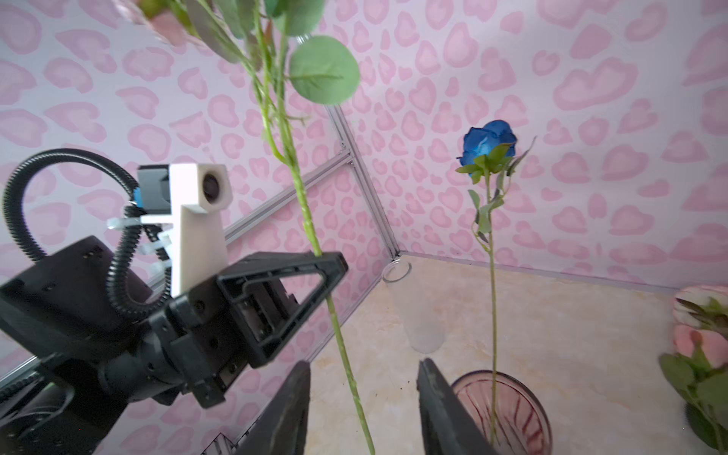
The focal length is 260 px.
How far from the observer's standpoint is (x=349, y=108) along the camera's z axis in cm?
78.4

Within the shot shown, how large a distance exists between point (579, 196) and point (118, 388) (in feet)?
2.347

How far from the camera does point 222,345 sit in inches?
6.28

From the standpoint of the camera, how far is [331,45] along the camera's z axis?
0.132 meters

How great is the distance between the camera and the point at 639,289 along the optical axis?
0.493 meters

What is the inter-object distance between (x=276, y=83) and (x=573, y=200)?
608mm

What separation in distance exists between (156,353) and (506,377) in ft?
1.044

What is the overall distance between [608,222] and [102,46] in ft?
3.391

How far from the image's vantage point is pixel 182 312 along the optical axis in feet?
0.473

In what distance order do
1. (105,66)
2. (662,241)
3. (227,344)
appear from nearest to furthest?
(227,344), (662,241), (105,66)

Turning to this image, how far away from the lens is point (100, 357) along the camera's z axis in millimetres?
179

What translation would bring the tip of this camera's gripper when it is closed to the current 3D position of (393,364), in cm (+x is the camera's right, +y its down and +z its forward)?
(7.5, 24.4, 49.7)

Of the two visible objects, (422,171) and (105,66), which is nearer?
(105,66)

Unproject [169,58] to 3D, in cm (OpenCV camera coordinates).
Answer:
(-42.0, -34.8, 55.5)

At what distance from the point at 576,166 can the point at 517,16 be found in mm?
275

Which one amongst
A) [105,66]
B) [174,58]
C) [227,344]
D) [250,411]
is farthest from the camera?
[250,411]

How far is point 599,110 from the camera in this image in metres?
0.425

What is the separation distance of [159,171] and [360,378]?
58.3 centimetres

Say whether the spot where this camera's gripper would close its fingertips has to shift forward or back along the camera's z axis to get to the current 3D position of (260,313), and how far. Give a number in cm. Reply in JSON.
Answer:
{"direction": "forward", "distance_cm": 8.4}

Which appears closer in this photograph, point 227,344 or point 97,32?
point 227,344

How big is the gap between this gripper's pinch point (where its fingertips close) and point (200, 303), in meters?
0.111

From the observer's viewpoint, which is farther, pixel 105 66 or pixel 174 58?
pixel 174 58

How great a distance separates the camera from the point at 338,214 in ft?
2.805

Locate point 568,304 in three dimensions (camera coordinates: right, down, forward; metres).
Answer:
(0.428, 0.146, 0.527)

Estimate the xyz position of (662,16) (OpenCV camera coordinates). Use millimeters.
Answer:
(402, -266, 340)

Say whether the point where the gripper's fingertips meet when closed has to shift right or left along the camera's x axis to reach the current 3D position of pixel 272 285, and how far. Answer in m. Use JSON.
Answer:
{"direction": "left", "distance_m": 0.066}

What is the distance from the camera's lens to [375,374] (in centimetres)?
59.1
